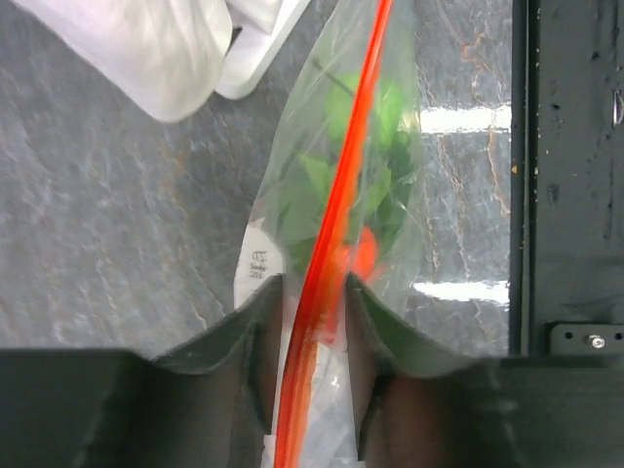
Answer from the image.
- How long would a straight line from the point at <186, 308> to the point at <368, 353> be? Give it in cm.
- 31.5 cm
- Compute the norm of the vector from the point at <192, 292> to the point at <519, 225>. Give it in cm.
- 30.0 cm
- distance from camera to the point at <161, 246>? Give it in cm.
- 35.7 cm
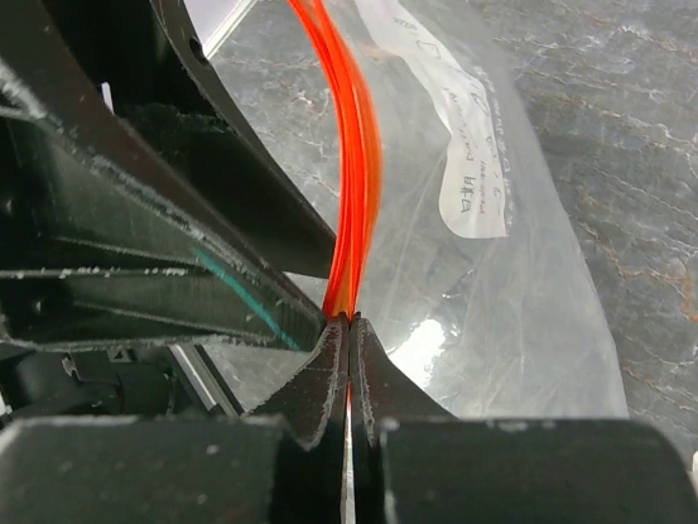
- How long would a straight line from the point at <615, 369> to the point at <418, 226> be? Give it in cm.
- 16.7 cm
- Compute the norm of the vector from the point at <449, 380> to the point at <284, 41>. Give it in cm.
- 35.2 cm
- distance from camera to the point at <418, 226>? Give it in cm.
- 38.0 cm
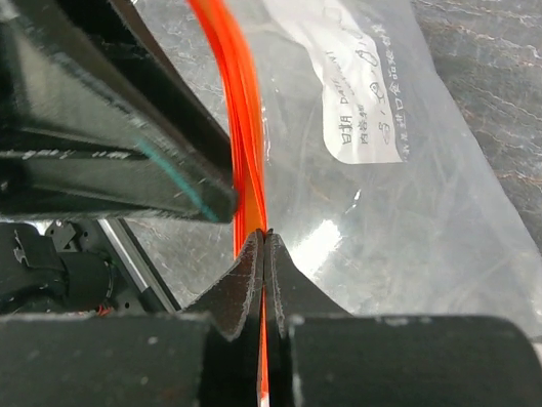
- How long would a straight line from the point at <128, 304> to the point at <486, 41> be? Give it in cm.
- 41.7 cm
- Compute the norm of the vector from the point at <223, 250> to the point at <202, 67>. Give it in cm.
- 19.9 cm
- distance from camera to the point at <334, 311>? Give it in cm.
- 7.9 cm
